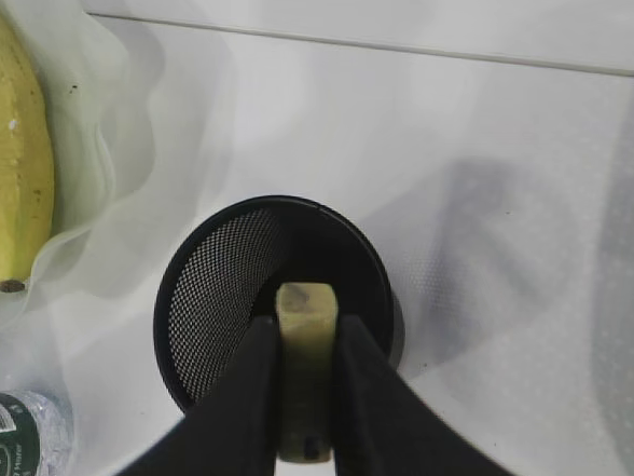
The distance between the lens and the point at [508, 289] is twenty-six centimetres.
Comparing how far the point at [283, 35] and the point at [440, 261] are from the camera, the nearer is the point at [440, 261].
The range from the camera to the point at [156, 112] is thirty-three centimetres.
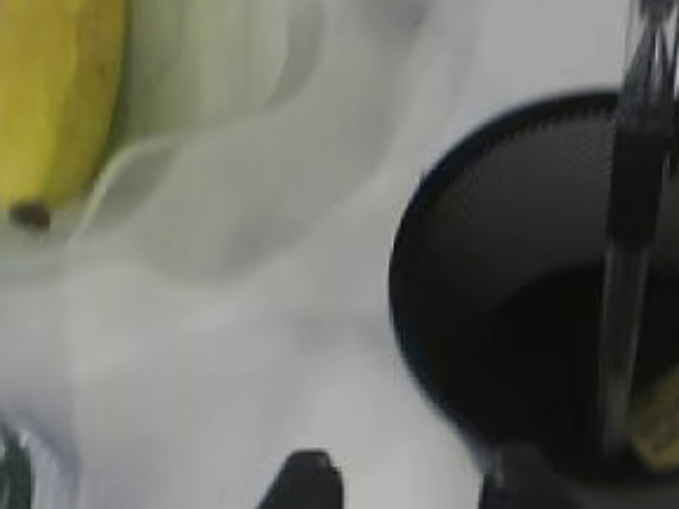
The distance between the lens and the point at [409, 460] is thirty-one centimetres.
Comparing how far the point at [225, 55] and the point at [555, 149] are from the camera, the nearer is the point at [555, 149].
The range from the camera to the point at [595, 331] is thirty-one centimetres.
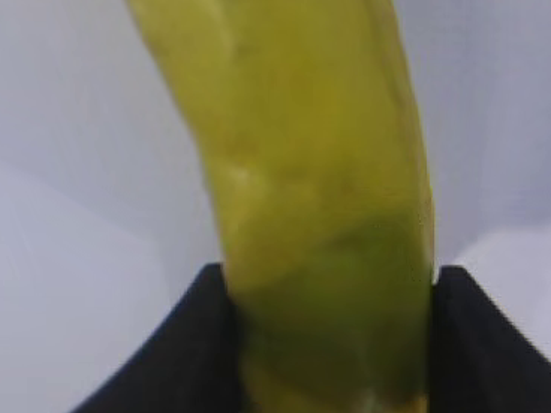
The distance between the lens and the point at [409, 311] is ten centimetres.
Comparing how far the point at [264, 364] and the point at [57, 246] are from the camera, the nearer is the point at [264, 364].
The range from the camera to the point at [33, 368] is fifteen centimetres.
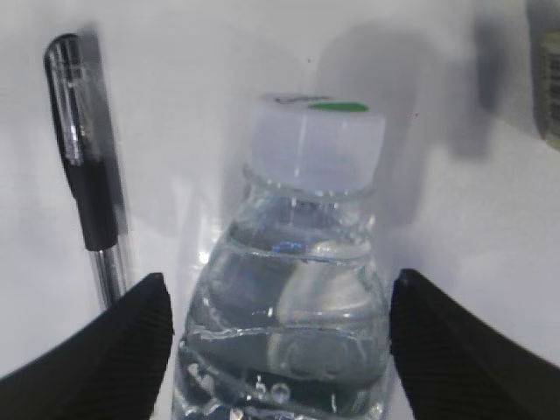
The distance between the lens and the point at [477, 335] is eight centimetres.
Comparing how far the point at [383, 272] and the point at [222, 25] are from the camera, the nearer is the point at [222, 25].
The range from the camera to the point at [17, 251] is sixteen centimetres.
